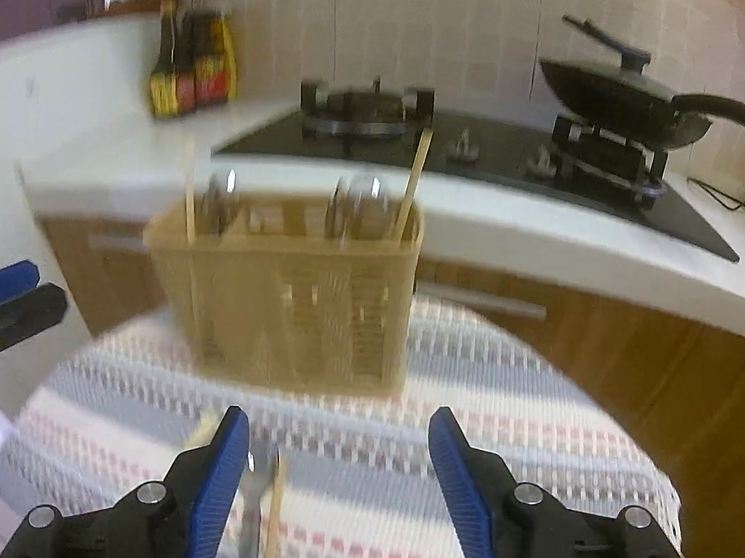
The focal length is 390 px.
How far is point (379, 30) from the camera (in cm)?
68.7
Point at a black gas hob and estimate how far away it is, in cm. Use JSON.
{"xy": [508, 147], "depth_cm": 49.8}
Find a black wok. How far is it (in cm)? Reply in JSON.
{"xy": [618, 99], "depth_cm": 36.1}
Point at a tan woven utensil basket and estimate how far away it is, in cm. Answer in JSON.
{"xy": [273, 303], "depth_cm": 25.8}
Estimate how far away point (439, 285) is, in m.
0.399
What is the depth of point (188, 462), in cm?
8.8
